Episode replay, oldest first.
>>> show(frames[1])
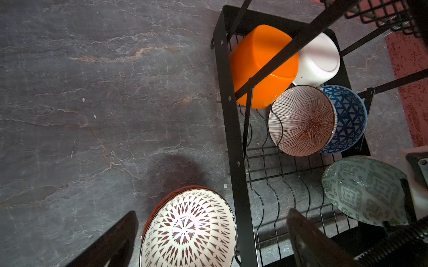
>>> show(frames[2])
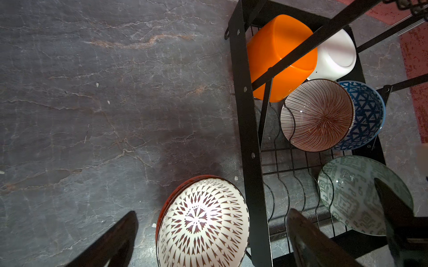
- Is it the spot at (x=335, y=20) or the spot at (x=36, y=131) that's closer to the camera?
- In the depth comparison of the spot at (x=335, y=20) and the spot at (x=36, y=131), the closer one is the spot at (x=335, y=20).
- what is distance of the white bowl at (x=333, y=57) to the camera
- From the lens, the white bowl at (x=333, y=57) is about 11.0 inches away.
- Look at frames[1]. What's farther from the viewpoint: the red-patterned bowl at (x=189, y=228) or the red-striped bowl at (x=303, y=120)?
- For the red-patterned bowl at (x=189, y=228) versus the red-striped bowl at (x=303, y=120), the deeper object is the red-striped bowl.
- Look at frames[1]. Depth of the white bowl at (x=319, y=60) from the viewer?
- From where the picture was taken, the white bowl at (x=319, y=60) is about 11.4 inches away.
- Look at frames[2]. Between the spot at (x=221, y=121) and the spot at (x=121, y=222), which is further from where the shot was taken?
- As for the spot at (x=121, y=222) and the spot at (x=221, y=121), the farther away is the spot at (x=221, y=121).
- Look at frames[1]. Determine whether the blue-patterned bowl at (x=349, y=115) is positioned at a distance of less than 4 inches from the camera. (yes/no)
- No
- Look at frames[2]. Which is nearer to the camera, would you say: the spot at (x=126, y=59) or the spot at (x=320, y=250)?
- Of the spot at (x=126, y=59) and the spot at (x=320, y=250), nearest the camera position is the spot at (x=320, y=250).
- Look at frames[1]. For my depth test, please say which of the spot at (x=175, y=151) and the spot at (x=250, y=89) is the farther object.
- For the spot at (x=175, y=151) versus the spot at (x=250, y=89), the deeper object is the spot at (x=175, y=151).
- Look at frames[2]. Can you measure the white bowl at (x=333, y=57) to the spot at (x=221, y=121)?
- The spot at (x=221, y=121) lies at a distance from the white bowl at (x=333, y=57) of about 9.4 inches.
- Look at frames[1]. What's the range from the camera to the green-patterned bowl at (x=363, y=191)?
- The camera sees the green-patterned bowl at (x=363, y=191) at a depth of 10.4 inches.
